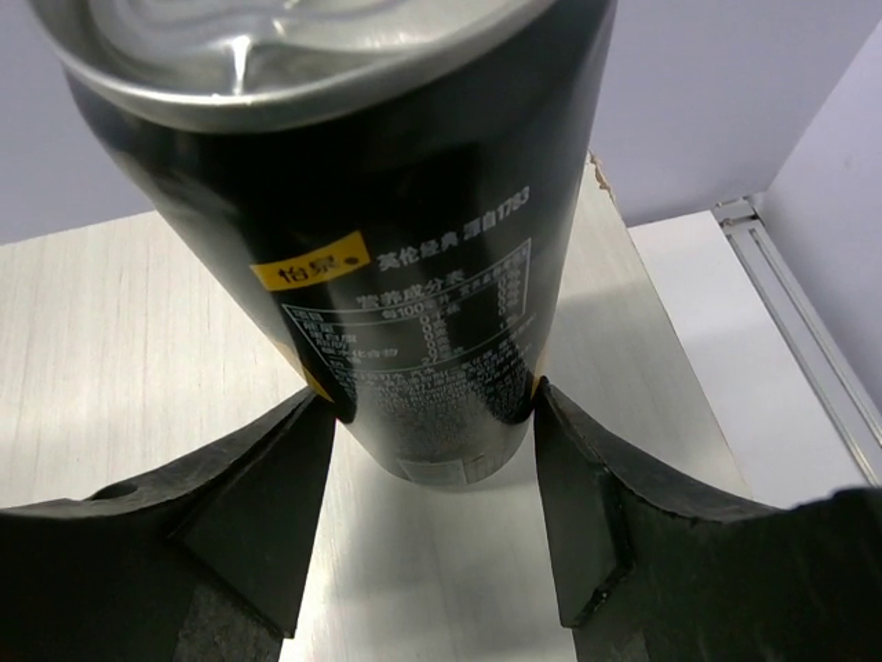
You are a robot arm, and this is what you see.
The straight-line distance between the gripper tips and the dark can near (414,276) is 3 in.
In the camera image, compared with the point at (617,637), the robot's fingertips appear higher.
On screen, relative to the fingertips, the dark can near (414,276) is higher.
